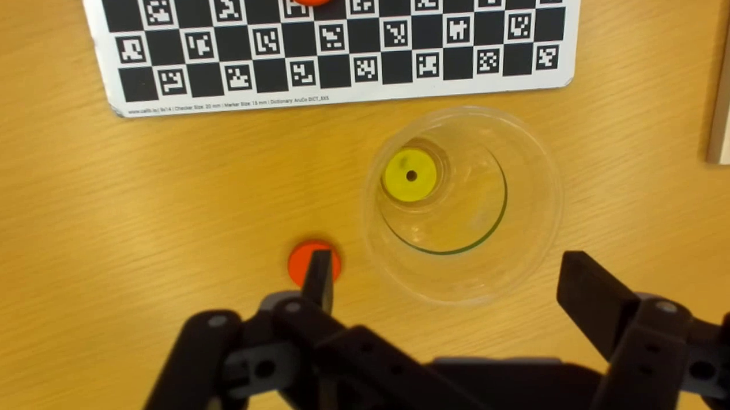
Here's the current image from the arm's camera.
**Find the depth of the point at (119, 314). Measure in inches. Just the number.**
12.0

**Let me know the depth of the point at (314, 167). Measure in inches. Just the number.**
11.5

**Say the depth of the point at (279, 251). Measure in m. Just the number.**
0.304

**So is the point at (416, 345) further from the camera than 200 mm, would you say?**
yes

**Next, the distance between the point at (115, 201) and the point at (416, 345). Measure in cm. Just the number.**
24.1

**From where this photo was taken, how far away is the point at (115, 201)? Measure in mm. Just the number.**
286

